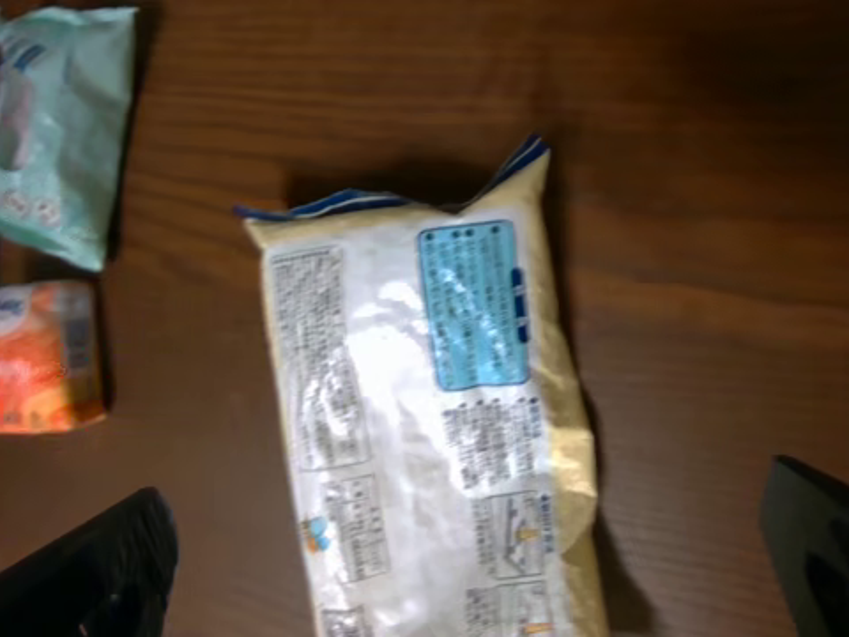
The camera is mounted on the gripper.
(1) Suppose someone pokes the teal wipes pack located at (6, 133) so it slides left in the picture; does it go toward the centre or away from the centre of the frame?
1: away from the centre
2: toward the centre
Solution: 1
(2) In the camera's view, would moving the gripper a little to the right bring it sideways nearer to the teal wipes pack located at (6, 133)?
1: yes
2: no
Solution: 2
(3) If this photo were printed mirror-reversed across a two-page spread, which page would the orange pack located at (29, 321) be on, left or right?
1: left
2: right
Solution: 2
